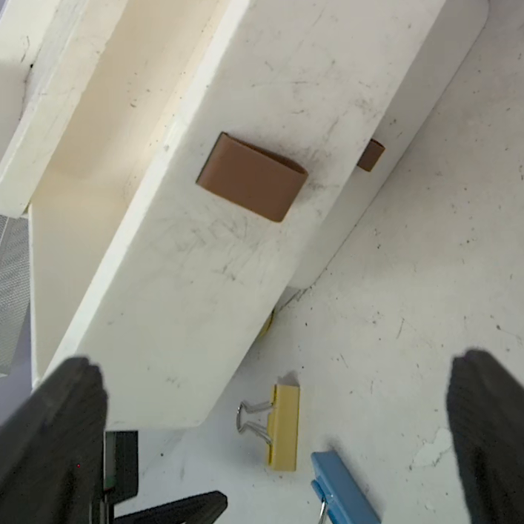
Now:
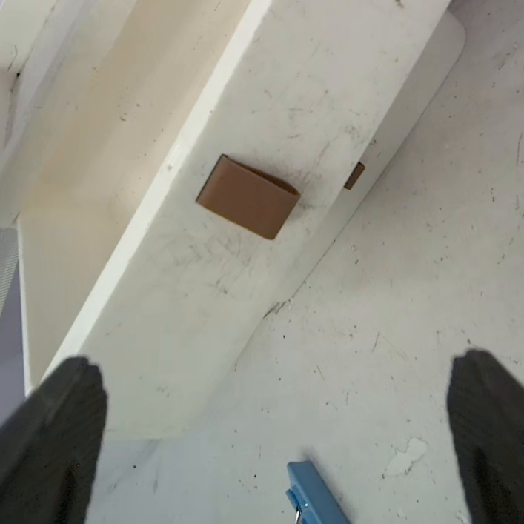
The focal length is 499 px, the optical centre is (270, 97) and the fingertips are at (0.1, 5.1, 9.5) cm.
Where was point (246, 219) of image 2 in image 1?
[251, 201]
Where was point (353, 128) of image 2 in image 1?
[363, 102]
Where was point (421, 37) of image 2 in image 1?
[436, 1]
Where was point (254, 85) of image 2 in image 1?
[253, 56]
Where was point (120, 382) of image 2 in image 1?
[122, 378]
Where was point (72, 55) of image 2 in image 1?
[73, 39]
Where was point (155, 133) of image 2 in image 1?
[163, 118]
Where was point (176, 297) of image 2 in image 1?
[181, 284]
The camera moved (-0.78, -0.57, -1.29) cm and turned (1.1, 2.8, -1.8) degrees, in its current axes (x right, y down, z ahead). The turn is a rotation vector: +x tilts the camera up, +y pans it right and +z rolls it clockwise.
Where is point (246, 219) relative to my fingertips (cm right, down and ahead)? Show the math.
In image 1: (251, 201)
Lens distortion: small
Without the rotation = (251, 201) rotated by (-1.1, -2.8, 1.8) degrees = (223, 210)
Shift in x = 223 - 246 = -23 px
Pixels from centre = 223 - 270 = -47 px
Depth = (focal length · move right - pixels from centre · move ahead) / shift = (499 · (-0.78) - (-47) · (-1.29)) / (-23) = (-389.22 - 60.63) / (-23) = -449.85 / (-23) = 19.6 cm
Right of the camera ≈ -0.9 cm
Down from the camera ≈ 4.5 cm
Offset = (right, down, depth) - fingertips = (-0.9, 4.5, 19.6) - (0.1, 5.1, 9.5) = (-1.0, -0.6, 10.1) cm
If I closed now, would that point be between the fingertips? no
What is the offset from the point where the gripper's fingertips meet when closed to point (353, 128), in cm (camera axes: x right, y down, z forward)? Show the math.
In image 1: (363, 102)
Lens distortion: small
Without the rotation = (363, 102) rotated by (-1.1, -2.8, 1.8) degrees = (338, 114)
Shift in x = 338 - 353 = -15 px
Pixels from centre = 338 - 270 = 68 px
Depth = (focal length · move right - pixels from centre · move ahead) / shift = (499 · (-0.78) - 68 · (-1.29)) / (-15) = (-389.22 - (-87.72)) / (-15) = -301.5 / (-15) = 20.1 cm
Right of the camera = (x - centre x) · depth / focal length = (353 - 270) · 20.1 / 499 = 3.3 cm
Down from the camera = (y - centre y) · depth / focal length = (128 - 97) · 20.1 / 499 = 1.2 cm
Offset = (right, down, depth) - fingertips = (3.3, 1.2, 20.1) - (0.1, 5.1, 9.5) = (3.2, -3.9, 10.6) cm
If I closed now, would that point be between the fingertips? no
